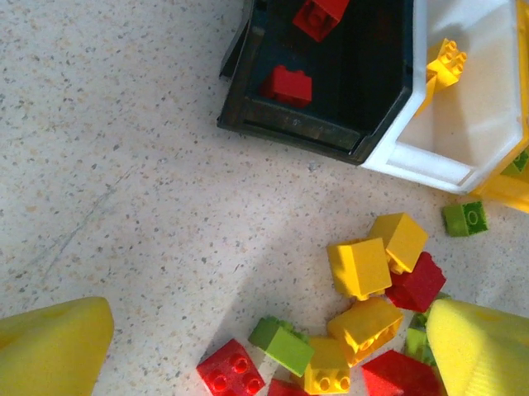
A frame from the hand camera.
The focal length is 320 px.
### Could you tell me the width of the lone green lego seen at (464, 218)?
approximately 0.040 m

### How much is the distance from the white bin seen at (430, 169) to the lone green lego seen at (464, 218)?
approximately 0.075 m

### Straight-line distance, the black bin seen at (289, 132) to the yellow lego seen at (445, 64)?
approximately 0.184 m

